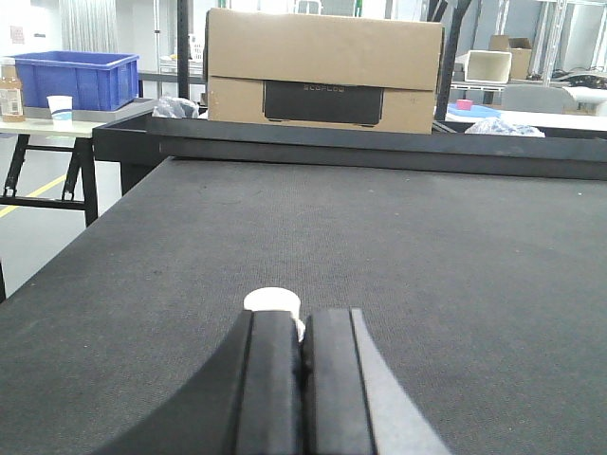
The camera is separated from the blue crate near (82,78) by 56 inches.
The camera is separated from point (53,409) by 12 inches.
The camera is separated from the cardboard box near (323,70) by 36 inches.
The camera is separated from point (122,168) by 53 inches.
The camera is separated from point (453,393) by 13 inches.
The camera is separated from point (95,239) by 22 inches.
